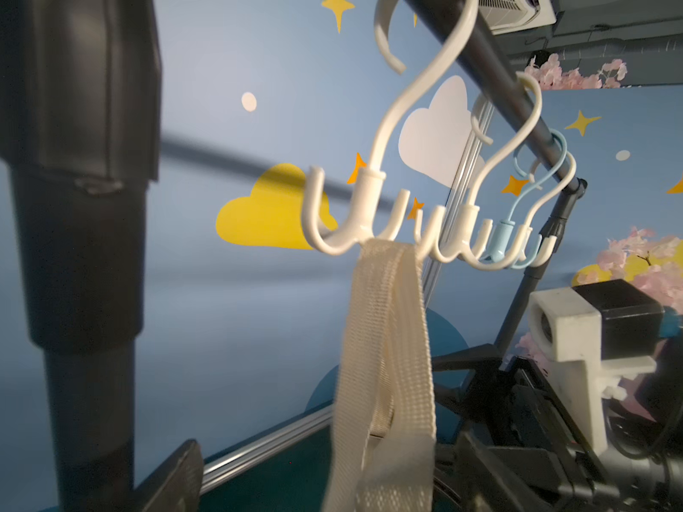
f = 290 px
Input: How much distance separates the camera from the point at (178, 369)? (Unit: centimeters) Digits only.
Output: 42.5
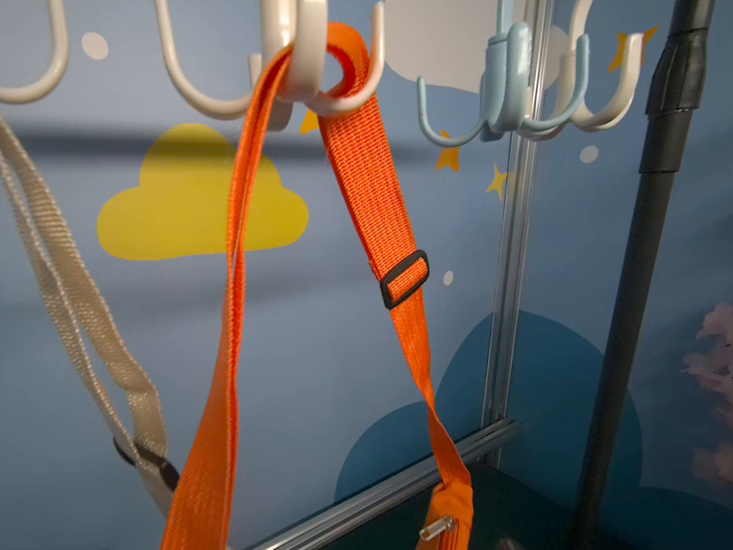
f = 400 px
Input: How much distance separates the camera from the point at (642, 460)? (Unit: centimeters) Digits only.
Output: 71.1
